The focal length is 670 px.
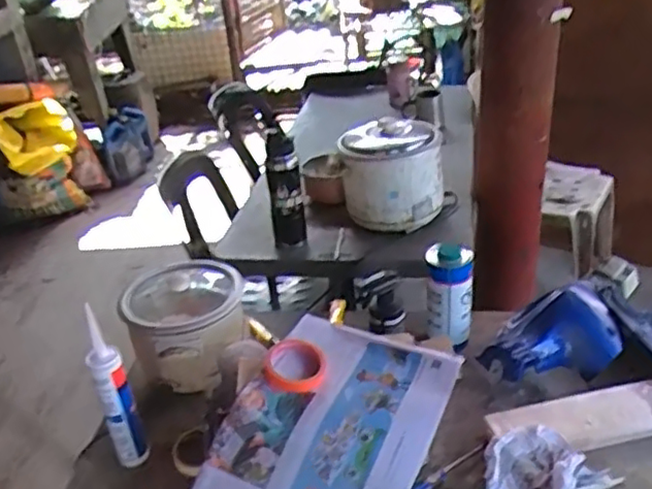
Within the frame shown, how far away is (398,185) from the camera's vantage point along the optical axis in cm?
145.1

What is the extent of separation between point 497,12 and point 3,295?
189.1 centimetres

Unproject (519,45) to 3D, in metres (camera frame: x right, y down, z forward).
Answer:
(0.427, -0.438, 1.463)

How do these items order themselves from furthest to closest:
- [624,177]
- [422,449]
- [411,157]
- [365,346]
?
1. [624,177]
2. [411,157]
3. [365,346]
4. [422,449]

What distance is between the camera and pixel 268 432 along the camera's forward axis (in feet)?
3.014

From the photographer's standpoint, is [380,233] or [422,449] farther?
[380,233]

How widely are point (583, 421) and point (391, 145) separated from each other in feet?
2.376

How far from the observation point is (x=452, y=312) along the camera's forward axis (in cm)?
123.5

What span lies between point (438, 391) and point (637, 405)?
385 mm

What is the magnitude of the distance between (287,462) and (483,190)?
93.5cm

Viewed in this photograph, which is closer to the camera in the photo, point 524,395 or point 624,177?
point 524,395

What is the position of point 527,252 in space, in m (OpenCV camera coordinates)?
(0.499, 0.019, 1.641)

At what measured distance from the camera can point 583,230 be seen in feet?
7.162

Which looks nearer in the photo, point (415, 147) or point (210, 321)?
point (210, 321)

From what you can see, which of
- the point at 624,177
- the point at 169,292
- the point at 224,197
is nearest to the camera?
the point at 169,292

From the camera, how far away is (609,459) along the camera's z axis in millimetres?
1046

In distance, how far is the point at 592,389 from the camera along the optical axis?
115.2cm

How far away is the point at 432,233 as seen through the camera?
1.576 m

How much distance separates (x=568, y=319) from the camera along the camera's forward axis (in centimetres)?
122.9

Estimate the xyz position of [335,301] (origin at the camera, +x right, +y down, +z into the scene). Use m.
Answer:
(0.021, 0.121, 1.418)

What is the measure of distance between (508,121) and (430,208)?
0.273m

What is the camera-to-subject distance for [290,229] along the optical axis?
1.496 metres

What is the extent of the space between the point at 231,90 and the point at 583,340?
5.772 ft
